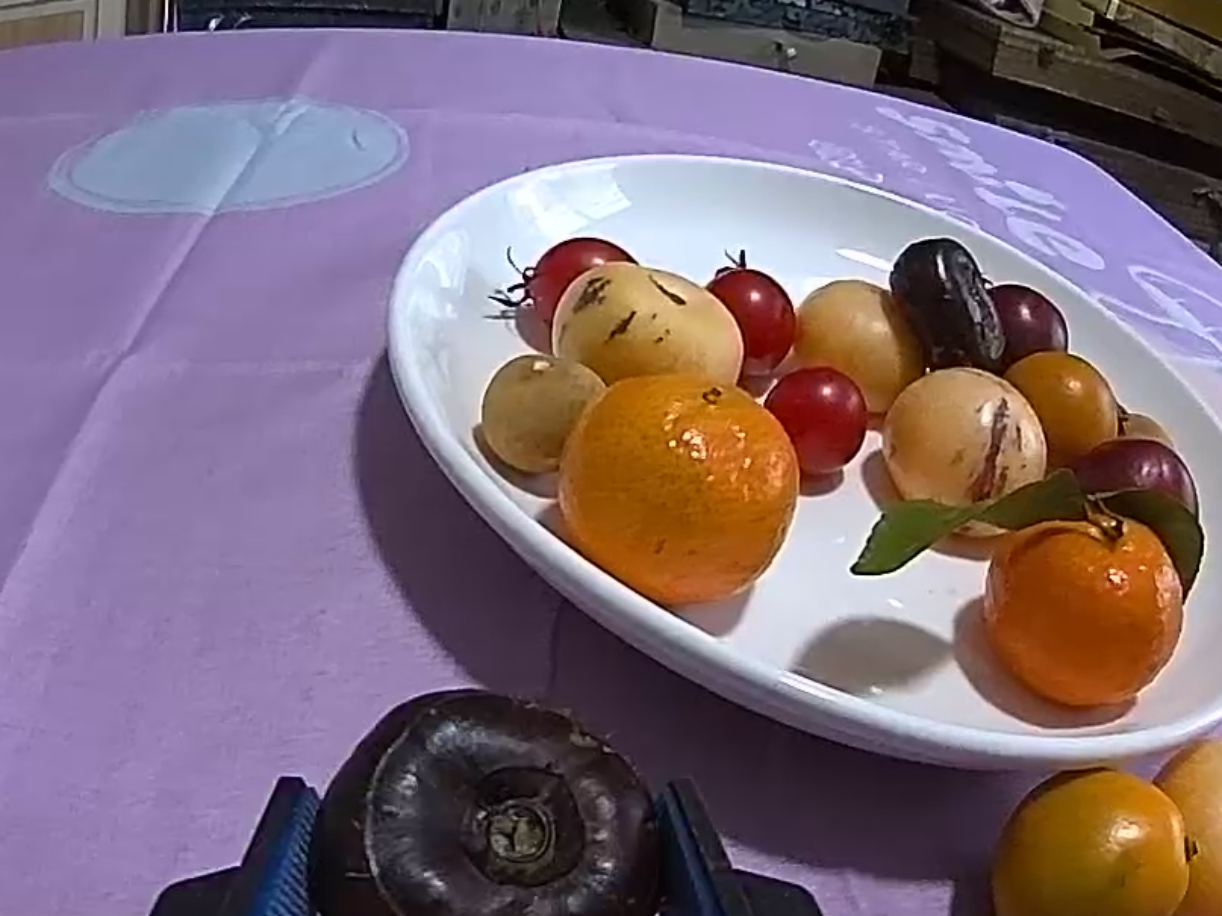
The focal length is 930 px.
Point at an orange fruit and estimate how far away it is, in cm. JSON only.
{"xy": [674, 467], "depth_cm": 16.6}
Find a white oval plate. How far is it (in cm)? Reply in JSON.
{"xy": [875, 665], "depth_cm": 18.4}
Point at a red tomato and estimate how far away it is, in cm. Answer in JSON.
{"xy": [816, 405], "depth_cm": 21.4}
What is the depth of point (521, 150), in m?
0.404
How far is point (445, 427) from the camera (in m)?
0.183
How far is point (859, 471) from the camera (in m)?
0.234
